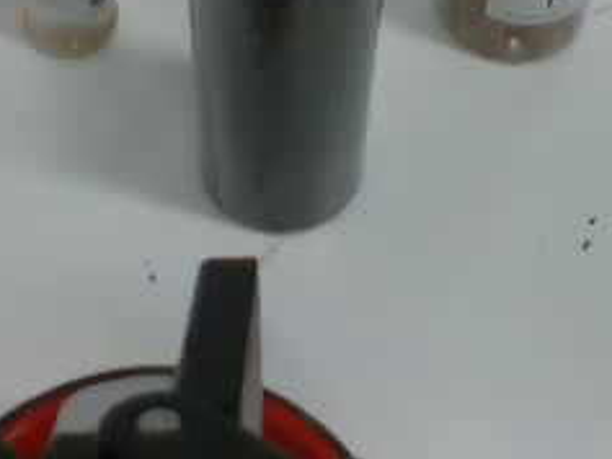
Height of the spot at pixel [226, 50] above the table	117 millimeters
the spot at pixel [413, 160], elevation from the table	0 millimeters
